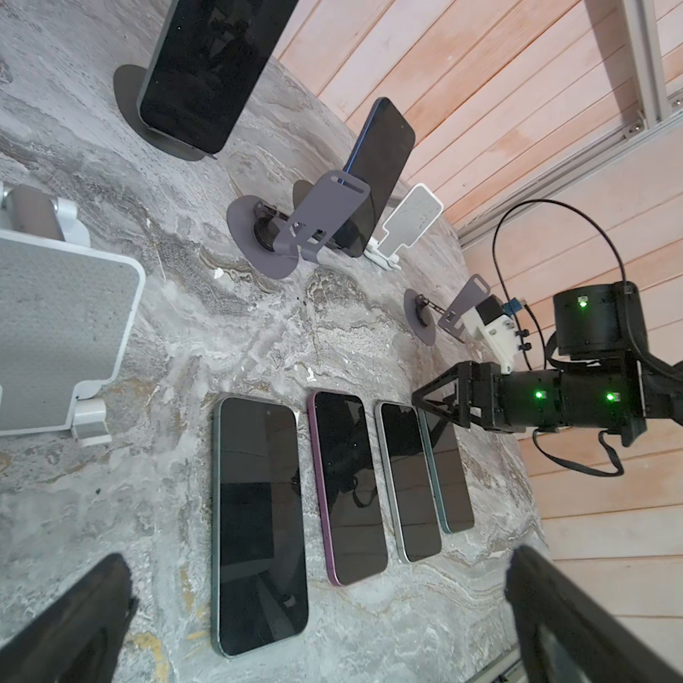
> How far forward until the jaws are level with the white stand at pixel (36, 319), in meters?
0.090 meters ahead.
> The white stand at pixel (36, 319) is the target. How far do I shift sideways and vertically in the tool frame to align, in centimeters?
Go 11.6 centimeters left and 2.7 centimeters up.
